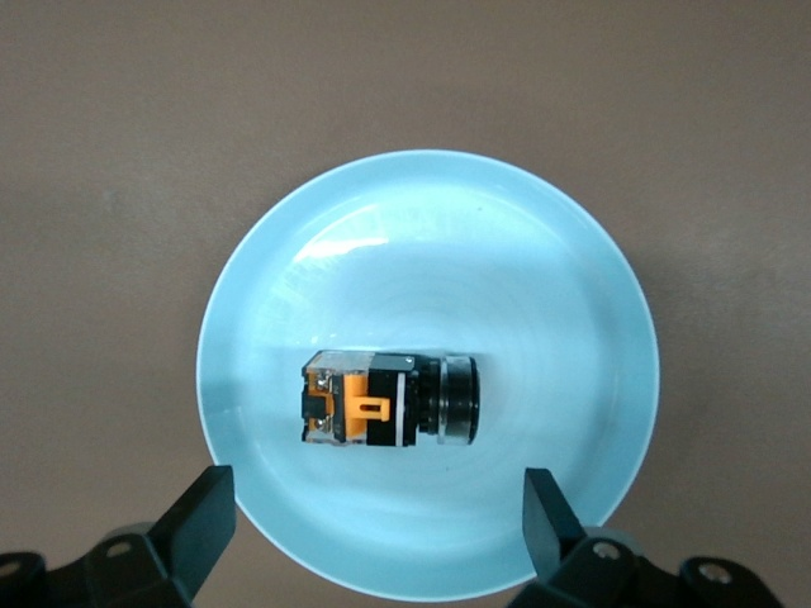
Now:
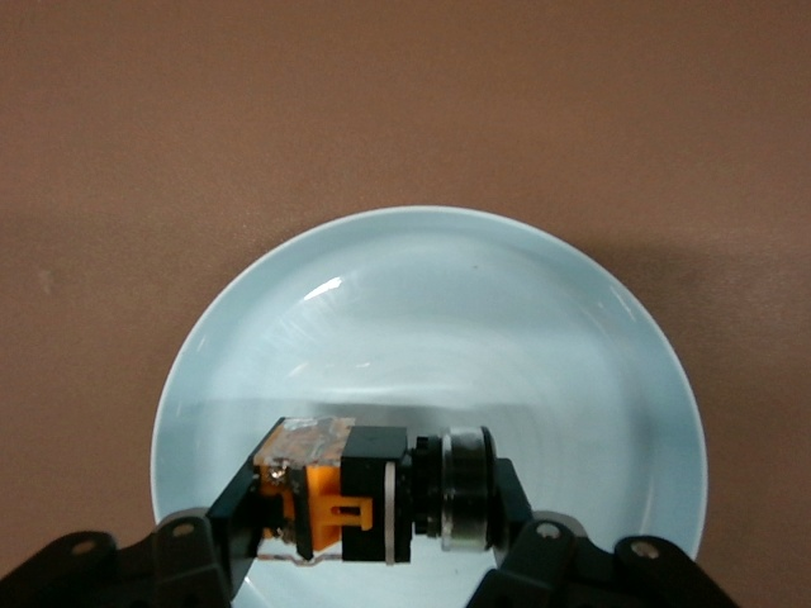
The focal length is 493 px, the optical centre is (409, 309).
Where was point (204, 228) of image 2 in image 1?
[249, 162]
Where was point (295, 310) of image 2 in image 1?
[325, 237]
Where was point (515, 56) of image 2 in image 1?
[525, 29]
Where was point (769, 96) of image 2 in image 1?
[739, 78]
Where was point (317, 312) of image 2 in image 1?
[343, 239]
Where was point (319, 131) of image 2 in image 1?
[354, 83]
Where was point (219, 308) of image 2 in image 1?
[262, 228]
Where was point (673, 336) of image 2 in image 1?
[643, 279]
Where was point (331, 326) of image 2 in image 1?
[354, 252]
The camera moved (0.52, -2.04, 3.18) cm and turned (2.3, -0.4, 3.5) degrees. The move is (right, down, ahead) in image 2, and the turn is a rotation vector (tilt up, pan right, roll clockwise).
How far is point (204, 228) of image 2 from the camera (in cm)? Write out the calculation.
Same point in image 1: (249, 162)
Lens distortion: small
Without the rotation = (249, 162) rotated by (-2.3, 0.4, -3.5) degrees = (247, 193)
Parallax in x = 247 - 204 = 43 px
Pixels from centre = 247 - 409 = -162 px
Depth = (focal length × move right - pixels from centre × move ahead) / parallax = (493 × 0.52 - (-162) × 3.18) / 43 = (256.36 - (-515.16)) / 43 = 771.52 / 43 = 17.9 cm
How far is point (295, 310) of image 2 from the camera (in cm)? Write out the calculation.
Same point in image 1: (325, 237)
Lens distortion: small
Without the rotation = (325, 237) rotated by (-2.3, 0.4, -3.5) degrees = (325, 262)
Parallax in y = 262 - 310 = -48 px
Pixels from centre = 262 - 309 = -47 px
Depth = (focal length × move down - pixels from centre × move ahead) / parallax = (493 × (-2.04) - (-47) × 3.18) / (-48) = (-1005.72 - (-149.46)) / (-48) = -856.26 / (-48) = 17.8 cm
